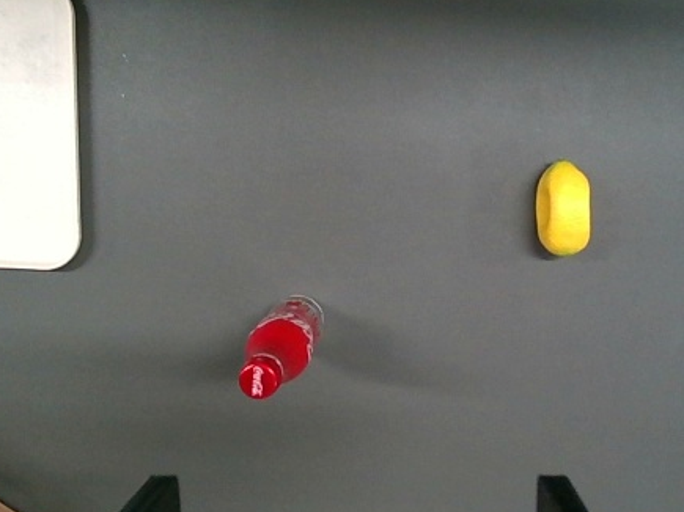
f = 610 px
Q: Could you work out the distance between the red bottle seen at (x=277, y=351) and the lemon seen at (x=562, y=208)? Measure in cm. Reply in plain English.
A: About 27.5 centimetres, straight-line.
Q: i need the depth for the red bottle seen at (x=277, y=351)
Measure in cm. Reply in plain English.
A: Somewhere near 44.4 centimetres.
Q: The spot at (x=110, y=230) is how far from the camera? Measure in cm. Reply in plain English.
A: 60.2 centimetres, roughly.
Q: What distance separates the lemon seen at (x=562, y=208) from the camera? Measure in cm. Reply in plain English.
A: It's 51.9 centimetres away.
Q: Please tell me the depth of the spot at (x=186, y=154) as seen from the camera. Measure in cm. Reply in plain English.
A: About 58.8 centimetres from the camera.
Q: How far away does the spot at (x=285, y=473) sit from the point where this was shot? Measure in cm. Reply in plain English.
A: 61.7 centimetres.
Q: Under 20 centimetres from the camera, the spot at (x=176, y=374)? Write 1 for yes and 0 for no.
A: 0
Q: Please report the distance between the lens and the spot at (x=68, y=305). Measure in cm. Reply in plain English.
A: The depth is 61.4 centimetres.
